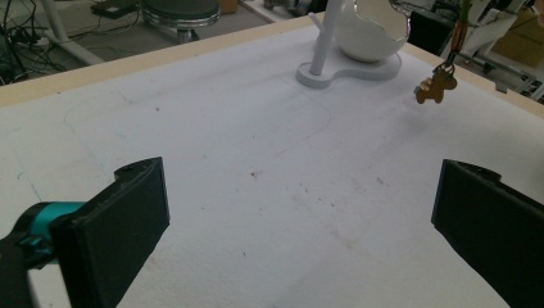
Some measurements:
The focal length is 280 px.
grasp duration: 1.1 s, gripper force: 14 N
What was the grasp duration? 1.1 s
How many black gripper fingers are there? Two
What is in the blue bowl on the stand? The bowl is white, not blue; its contents aren't clear.
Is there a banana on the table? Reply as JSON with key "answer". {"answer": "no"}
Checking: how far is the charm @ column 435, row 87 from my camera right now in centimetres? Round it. 41 centimetres.
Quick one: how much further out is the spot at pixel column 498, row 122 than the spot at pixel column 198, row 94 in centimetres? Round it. The gap is 7 centimetres.
